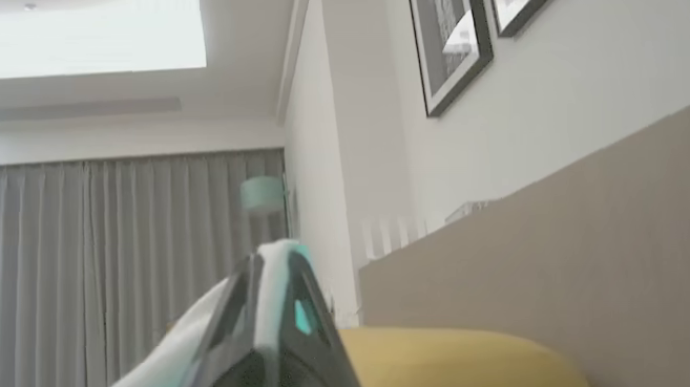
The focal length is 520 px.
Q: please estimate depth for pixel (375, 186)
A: 82.9 in
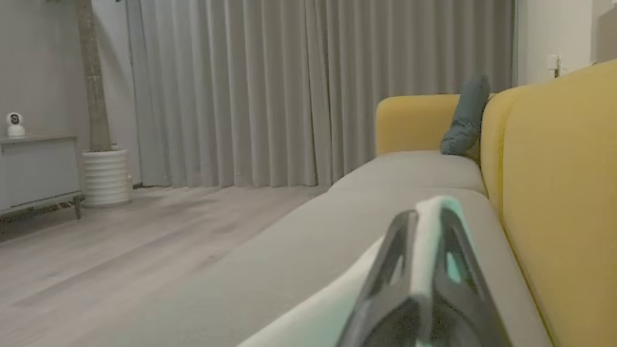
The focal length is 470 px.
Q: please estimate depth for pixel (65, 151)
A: 120.2 in
